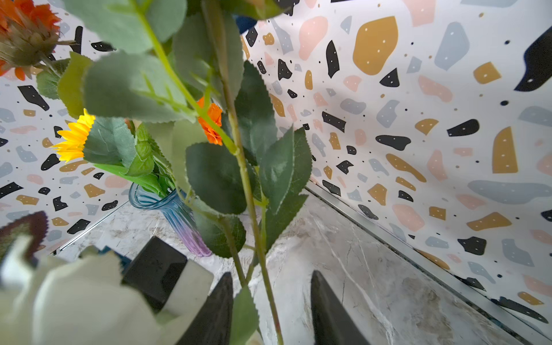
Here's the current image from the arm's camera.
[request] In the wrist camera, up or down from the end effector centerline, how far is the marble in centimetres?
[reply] down by 26.2 centimeters
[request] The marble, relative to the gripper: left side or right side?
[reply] right
